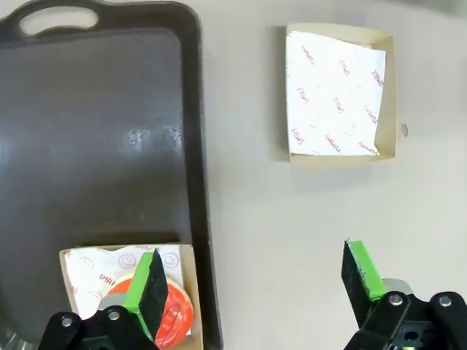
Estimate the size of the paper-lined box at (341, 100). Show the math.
Physical span ≈ 15.5 cm
Endpoints: (341, 25), (341, 165)
Span in the image = 165 - 25 = 140 px
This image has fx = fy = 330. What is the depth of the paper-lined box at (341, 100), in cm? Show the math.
Distance from the camera = focal length · physical span / span in the image = 330 · 15.5 / 140 = 36.5 cm
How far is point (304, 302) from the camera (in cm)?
37.8
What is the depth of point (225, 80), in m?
0.324
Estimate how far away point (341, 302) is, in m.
0.394
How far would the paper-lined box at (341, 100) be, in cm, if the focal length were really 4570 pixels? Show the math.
Distance from the camera = focal length · physical span / span in the image = 4570 · 15.5 / 140 = 506.0 cm
